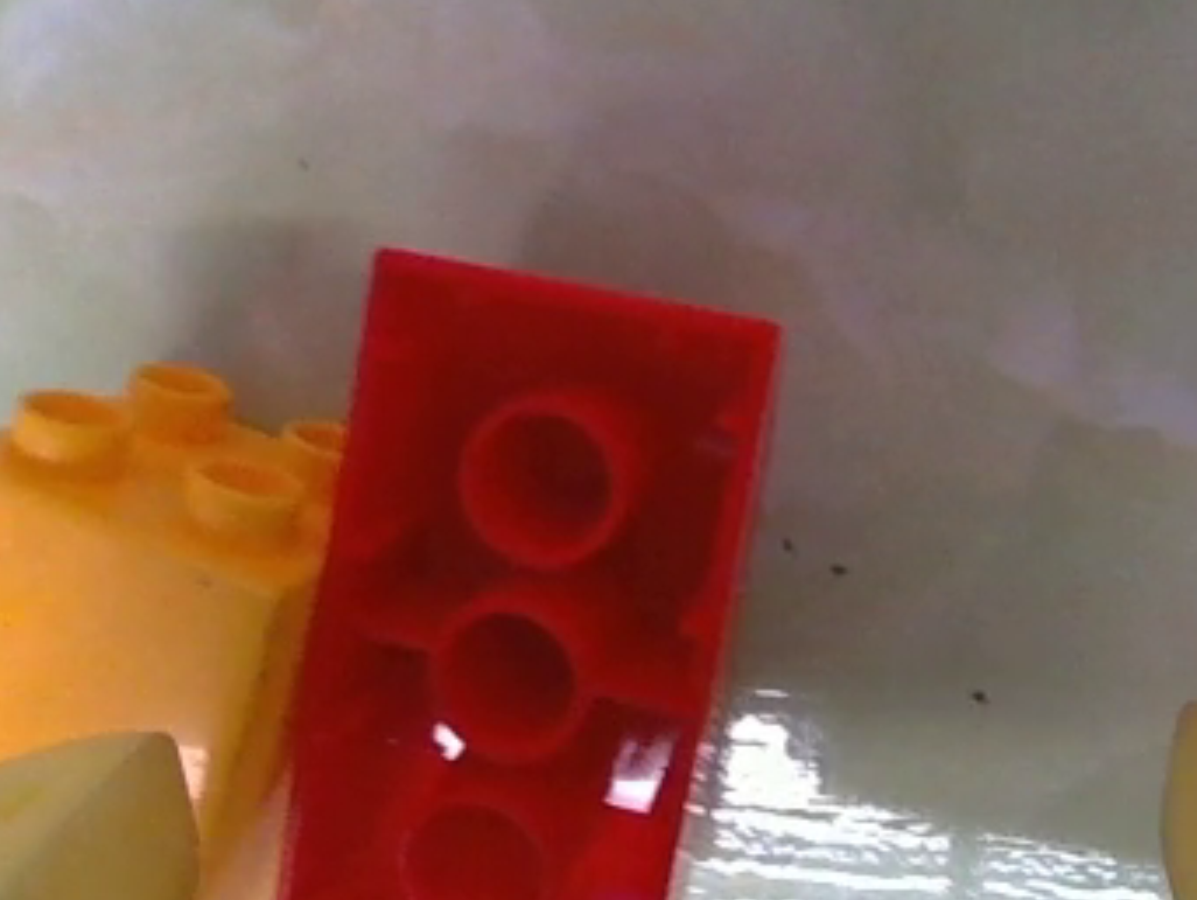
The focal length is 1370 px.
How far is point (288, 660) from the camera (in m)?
0.10
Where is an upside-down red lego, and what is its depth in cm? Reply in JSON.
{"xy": [516, 670], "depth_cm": 10.7}
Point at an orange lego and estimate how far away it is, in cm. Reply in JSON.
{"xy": [82, 600], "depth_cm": 10.2}
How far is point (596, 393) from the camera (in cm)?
10.5
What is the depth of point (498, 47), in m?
0.13
